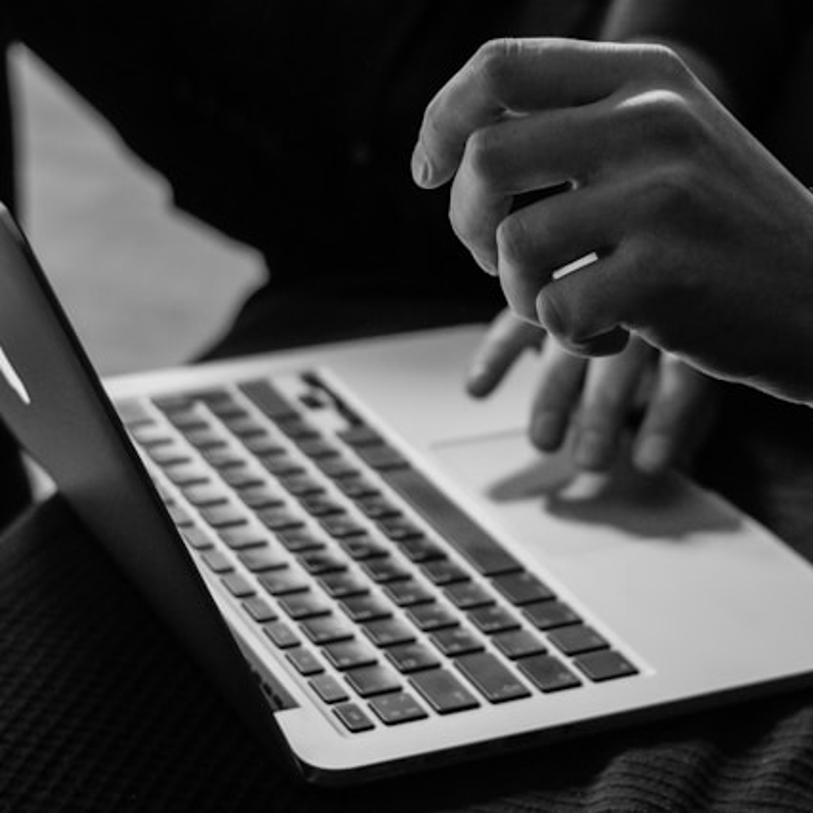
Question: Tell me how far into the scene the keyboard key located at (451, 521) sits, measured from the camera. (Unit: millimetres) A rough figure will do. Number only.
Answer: 1232

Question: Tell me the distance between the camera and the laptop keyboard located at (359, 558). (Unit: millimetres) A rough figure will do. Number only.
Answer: 1190

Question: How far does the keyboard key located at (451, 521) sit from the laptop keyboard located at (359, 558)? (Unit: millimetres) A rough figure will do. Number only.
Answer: 58

